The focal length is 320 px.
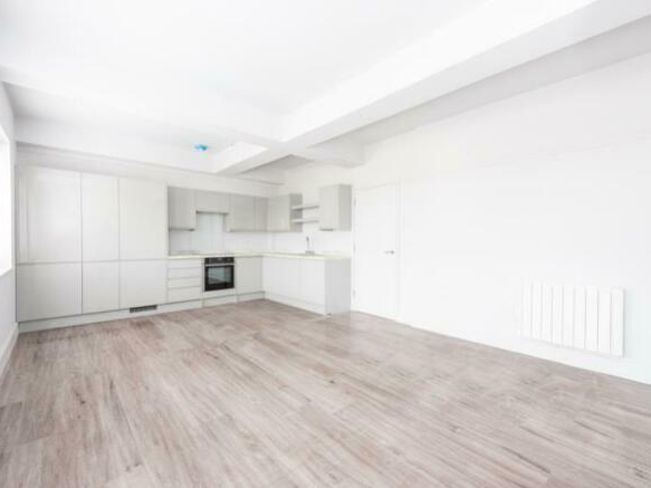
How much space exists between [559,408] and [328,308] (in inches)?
129

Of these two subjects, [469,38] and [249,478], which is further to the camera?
[469,38]

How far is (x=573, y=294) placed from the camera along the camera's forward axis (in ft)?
9.79

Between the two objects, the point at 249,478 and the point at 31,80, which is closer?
the point at 249,478

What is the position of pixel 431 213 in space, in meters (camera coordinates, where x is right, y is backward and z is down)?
(1.42, -4.24, -0.40)

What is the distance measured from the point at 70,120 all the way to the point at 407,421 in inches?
203

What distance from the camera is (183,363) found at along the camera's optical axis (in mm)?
3136

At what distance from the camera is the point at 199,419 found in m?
2.17

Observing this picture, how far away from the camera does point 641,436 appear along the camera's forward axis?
77.2 inches

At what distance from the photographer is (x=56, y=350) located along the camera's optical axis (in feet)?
11.5

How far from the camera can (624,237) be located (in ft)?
9.01

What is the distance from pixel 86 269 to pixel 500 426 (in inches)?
201

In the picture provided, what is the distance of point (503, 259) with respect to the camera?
3532mm

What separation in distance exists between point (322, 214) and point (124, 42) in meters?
3.51

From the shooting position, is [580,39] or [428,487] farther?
[580,39]

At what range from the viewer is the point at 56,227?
426 centimetres

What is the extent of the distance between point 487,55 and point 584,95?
151 centimetres

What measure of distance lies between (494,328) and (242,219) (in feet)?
15.9

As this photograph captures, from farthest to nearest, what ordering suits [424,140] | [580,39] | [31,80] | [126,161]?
1. [126,161]
2. [424,140]
3. [31,80]
4. [580,39]

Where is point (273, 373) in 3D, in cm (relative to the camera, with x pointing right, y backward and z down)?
(-47, -290, 117)

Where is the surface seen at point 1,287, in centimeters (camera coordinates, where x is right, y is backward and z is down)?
(-307, -310, 41)

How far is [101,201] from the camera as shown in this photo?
458cm

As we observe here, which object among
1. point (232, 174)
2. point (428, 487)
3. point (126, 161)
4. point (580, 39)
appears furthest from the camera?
point (232, 174)
